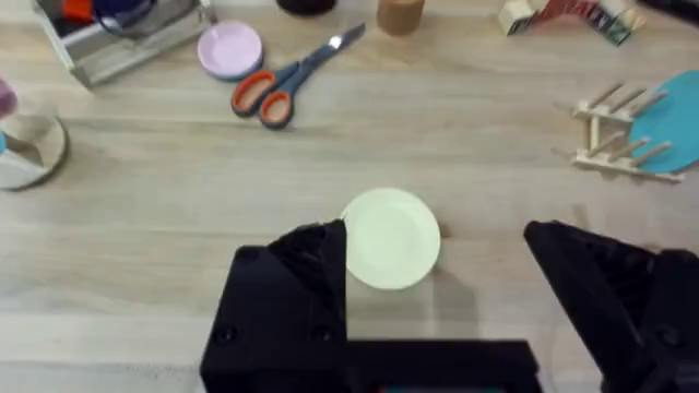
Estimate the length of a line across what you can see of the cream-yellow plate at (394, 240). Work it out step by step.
Real span ≈ 11.5 cm
Edge pixels: (387, 187), (398, 288)
Span in the image = sqrt((398 - 387)^2 + (288 - 187)^2) = 102 px
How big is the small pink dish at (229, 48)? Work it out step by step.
Real span ≈ 8.0 cm
Edge pixels: (198, 51), (262, 51)
Span in the image = 262 - 198 = 64 px
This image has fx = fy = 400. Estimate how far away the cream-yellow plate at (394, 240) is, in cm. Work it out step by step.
Distance from the camera = focal length * real span / span in the image = 400 * 11.5 / 102 = 45.1 cm
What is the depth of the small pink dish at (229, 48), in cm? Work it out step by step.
Distance from the camera = focal length * real span / span in the image = 400 * 8.0 / 64 = 50.0 cm
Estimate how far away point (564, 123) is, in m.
0.500
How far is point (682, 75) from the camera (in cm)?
43.5
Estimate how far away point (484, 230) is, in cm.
45.3
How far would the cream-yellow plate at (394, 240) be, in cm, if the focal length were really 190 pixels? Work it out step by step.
Distance from the camera = focal length * real span / span in the image = 190 * 11.5 / 102 = 21.4 cm
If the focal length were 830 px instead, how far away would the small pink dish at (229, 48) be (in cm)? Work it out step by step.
Distance from the camera = focal length * real span / span in the image = 830 * 8.0 / 64 = 103.8 cm
